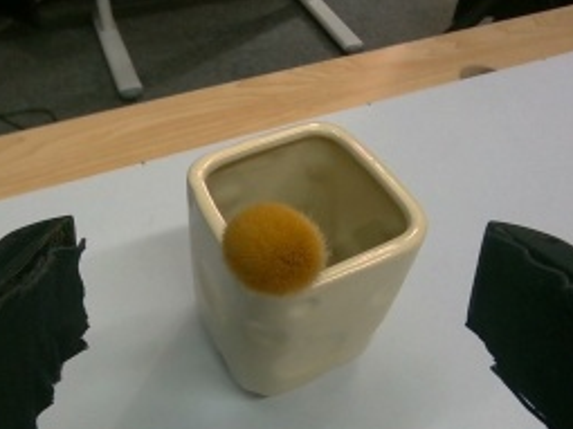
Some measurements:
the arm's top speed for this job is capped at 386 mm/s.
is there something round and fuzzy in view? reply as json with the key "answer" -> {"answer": "yes"}
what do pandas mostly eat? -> pandas mostly eat bamboo.
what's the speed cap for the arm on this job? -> 386 mm/s
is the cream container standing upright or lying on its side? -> standing upright
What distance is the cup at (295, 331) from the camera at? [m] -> 0.189 meters.
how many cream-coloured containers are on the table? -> just one
